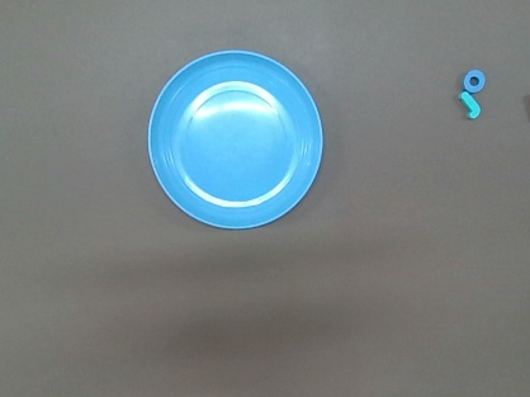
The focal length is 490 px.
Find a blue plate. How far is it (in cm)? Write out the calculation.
Position in the image: (233, 126)
Edge pixels: (235, 51), (235, 227)
Apparent span = 227 − 51 = 176 px
Real span ≈ 19.6 cm
Depth = focal length × real span ÷ apparent span = 490 × 19.6 ÷ 176 = 54.6 cm
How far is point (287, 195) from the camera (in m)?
0.58
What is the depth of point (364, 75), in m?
0.56
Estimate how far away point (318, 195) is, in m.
0.59
